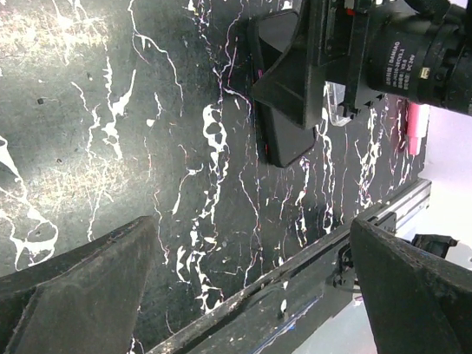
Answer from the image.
How far is it, along the gripper's heading, from the fingertips to the phone case at (285, 142)? Round it.
18 cm
do i go right to grab the phone case at (285, 142)?
yes
